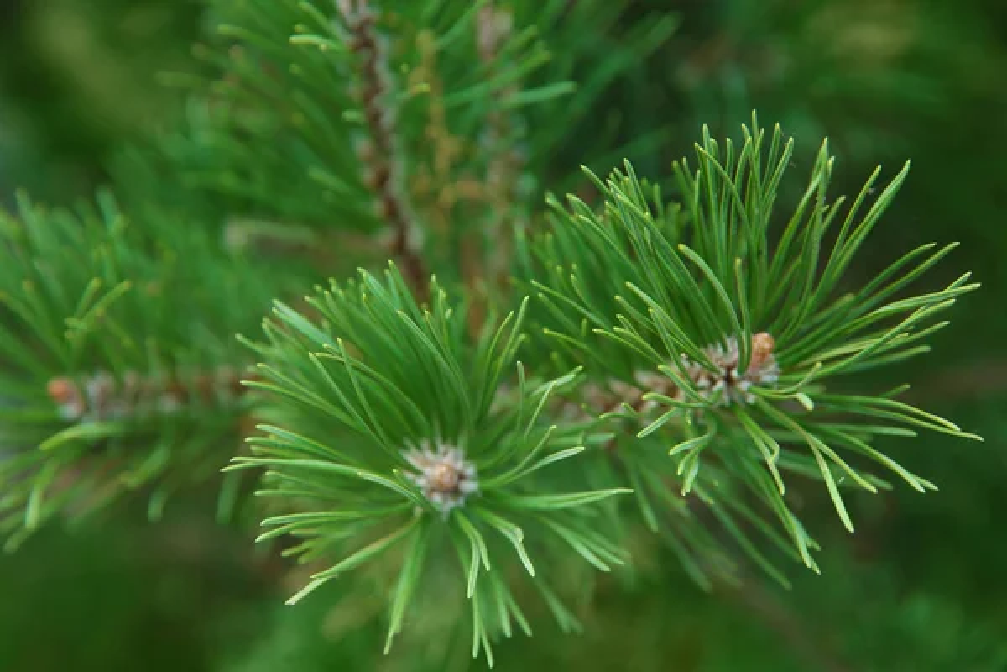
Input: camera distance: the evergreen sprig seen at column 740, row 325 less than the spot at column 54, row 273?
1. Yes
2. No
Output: 1. Yes
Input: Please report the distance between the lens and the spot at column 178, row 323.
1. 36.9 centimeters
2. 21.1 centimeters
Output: 1. 36.9 centimeters
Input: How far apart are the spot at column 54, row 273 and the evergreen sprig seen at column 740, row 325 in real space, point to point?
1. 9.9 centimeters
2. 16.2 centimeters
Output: 2. 16.2 centimeters
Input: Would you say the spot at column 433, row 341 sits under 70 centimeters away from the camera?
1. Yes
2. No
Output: 1. Yes
